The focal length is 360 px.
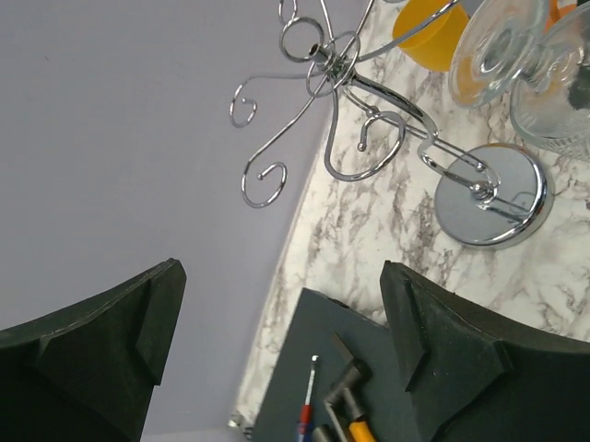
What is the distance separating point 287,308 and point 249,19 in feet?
1.83

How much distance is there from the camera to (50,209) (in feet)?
1.74

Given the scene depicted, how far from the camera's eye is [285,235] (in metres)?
0.80

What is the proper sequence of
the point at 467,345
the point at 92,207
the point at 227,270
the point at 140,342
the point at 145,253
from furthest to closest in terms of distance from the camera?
the point at 227,270 → the point at 145,253 → the point at 92,207 → the point at 140,342 → the point at 467,345

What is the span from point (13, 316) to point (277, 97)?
1.914 ft

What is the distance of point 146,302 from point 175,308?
0.094ft

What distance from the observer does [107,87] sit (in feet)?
1.80

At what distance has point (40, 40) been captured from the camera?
490 millimetres

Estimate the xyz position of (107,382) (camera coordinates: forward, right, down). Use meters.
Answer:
(0.091, -0.048, 0.040)

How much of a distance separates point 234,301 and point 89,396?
68.1cm

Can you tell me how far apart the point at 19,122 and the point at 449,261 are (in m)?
0.63

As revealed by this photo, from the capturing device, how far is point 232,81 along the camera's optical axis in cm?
66.8

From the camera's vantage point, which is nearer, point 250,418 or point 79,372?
point 79,372

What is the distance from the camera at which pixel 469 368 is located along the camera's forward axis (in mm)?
76

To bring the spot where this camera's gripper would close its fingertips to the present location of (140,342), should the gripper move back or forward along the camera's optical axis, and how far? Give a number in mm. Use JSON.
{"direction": "back", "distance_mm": 40}

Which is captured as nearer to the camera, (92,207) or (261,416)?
(92,207)

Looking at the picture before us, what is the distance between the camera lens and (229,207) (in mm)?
709

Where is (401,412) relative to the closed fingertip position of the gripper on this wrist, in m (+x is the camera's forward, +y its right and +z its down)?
(0.301, 0.137, 0.217)

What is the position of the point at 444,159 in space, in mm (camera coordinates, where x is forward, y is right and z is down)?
(556, 227, -102)

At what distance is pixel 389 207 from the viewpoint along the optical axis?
60.9cm

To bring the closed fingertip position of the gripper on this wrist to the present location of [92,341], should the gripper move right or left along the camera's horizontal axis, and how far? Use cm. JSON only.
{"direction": "left", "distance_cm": 4.2}

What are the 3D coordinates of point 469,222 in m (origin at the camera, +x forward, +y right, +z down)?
(0.484, 0.231, -0.004)

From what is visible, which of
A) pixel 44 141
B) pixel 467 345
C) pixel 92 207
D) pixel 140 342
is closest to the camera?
pixel 467 345

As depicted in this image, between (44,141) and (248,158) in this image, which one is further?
(248,158)

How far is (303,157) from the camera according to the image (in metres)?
0.79

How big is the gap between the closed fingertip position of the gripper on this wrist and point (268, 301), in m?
0.65

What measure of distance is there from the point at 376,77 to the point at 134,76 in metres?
0.45
